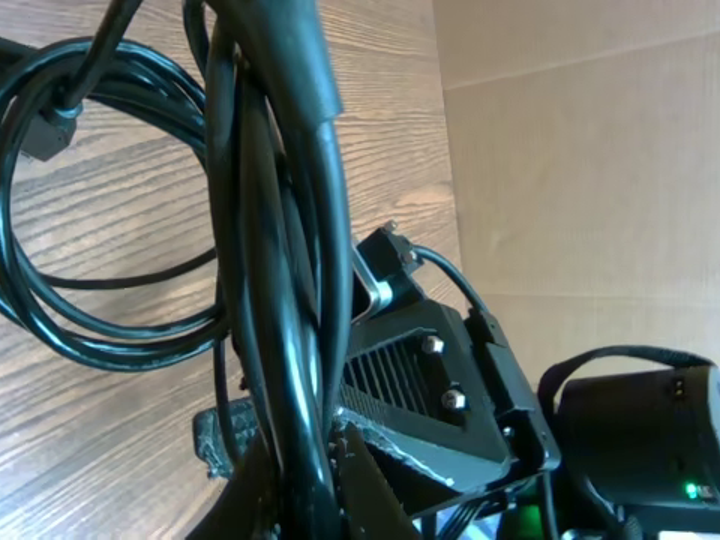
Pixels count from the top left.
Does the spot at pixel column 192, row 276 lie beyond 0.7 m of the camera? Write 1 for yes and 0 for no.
0
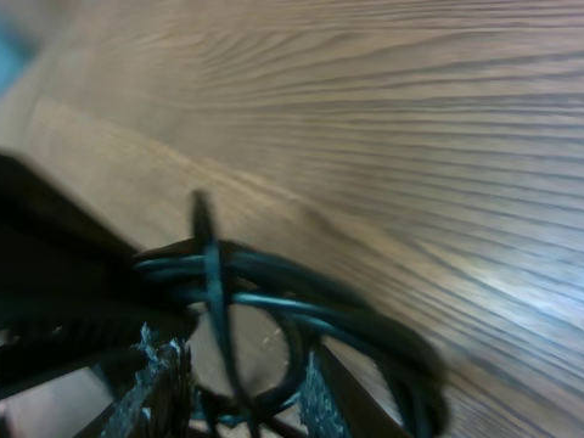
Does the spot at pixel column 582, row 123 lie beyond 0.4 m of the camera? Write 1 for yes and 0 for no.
0
